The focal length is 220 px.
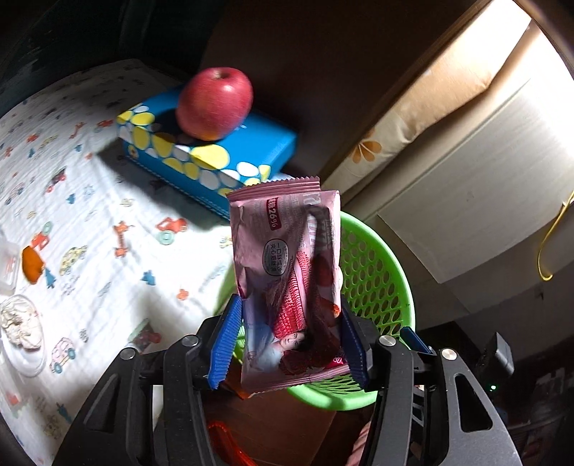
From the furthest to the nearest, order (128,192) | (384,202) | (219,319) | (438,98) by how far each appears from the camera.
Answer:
(384,202)
(438,98)
(128,192)
(219,319)

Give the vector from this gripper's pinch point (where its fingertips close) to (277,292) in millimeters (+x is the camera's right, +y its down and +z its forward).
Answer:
(-5, -9, -18)

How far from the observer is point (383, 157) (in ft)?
1.842

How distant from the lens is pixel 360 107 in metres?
0.244

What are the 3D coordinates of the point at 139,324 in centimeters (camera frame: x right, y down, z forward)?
(-15.4, 8.5, 18.4)

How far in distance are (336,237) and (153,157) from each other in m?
0.258

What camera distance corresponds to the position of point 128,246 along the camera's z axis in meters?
0.214

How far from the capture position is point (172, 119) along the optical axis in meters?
0.220

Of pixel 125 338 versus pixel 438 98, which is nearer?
pixel 125 338

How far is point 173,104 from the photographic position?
0.235 m

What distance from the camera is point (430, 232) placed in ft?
1.775

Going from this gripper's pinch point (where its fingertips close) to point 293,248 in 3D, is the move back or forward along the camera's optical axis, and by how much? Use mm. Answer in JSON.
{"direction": "back", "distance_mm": 21}

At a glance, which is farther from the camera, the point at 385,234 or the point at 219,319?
the point at 385,234

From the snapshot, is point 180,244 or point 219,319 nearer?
point 219,319

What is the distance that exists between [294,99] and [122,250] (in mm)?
306

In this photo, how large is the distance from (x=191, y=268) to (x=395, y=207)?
1.761 feet

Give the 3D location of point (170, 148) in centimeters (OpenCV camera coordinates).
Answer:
(-13.0, -10.7, 20.7)

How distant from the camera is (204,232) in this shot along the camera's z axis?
0.866 ft

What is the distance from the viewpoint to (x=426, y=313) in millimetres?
802

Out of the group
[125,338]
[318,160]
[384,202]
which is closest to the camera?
[125,338]

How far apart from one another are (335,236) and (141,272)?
0.216 meters

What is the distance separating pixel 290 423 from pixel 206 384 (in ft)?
2.978

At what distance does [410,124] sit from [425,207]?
0.745 feet

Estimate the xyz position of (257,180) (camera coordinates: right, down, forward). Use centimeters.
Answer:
(-3.1, -6.6, 22.4)

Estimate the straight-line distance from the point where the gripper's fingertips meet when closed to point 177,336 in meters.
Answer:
0.144

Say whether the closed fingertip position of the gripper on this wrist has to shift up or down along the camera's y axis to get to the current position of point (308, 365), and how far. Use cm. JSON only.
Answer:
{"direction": "down", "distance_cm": 3.1}

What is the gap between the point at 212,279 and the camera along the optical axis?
0.238 m
